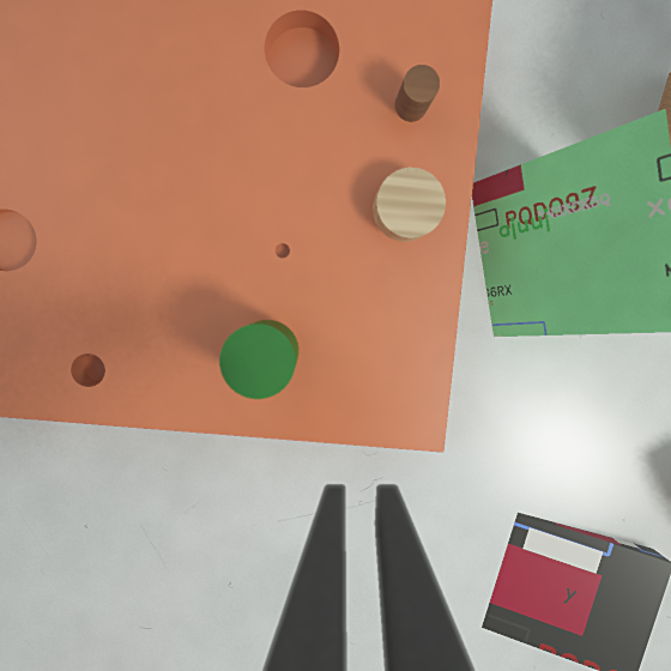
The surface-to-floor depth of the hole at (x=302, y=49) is 12 millimeters.
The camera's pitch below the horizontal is 85 degrees.
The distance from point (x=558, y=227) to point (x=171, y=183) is 145 millimeters.
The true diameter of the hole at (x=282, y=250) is 6 millimeters.
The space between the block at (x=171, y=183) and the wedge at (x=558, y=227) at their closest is 6 millimeters.
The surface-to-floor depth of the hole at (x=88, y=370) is 12 millimeters.
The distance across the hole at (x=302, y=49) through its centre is 28 millimeters.
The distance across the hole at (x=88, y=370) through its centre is 13 millimeters.
